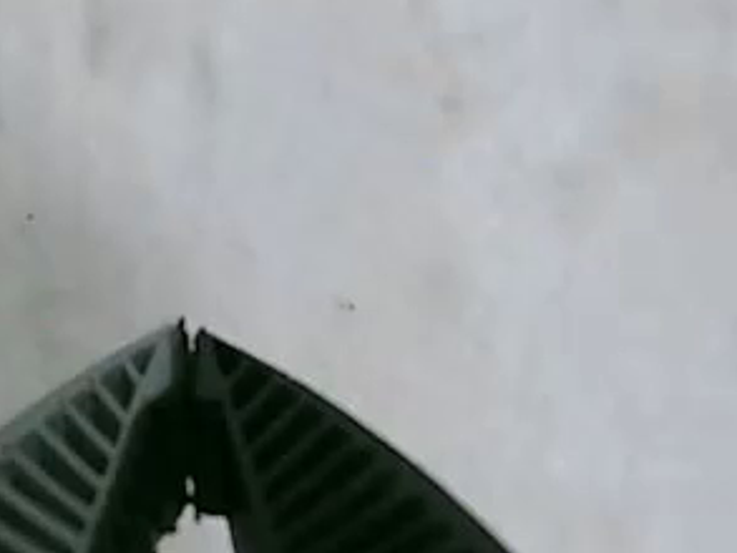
the point at (448, 383) z-depth (inches) = 6.3
distance camera to the point at (675, 214) (inches) = 6.0
the point at (708, 426) camera range (inches) = 6.1
the point at (398, 320) depth (inches) = 6.3
the point at (589, 310) camera range (inches) = 6.1
the point at (398, 197) distance to camera (inches) = 6.2
the point at (406, 152) camera range (inches) = 6.2
the point at (589, 310) → the point at (708, 426) length (inches) = 0.8
